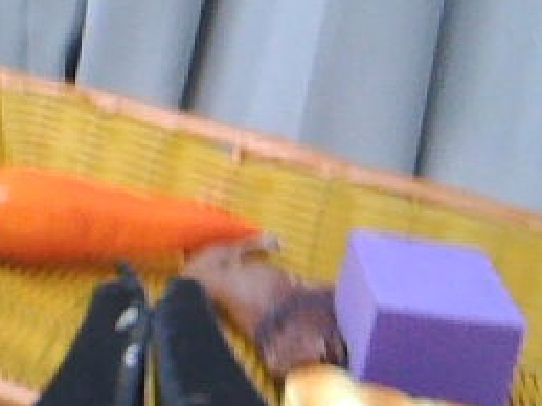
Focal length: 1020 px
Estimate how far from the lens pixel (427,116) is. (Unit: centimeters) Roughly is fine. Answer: 69 centimeters
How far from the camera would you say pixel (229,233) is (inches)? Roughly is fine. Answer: 20 inches
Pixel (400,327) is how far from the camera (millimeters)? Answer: 409 millimeters
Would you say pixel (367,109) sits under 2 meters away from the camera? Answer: Yep
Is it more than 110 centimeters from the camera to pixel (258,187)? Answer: Nope
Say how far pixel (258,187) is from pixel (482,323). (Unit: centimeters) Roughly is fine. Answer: 16 centimeters
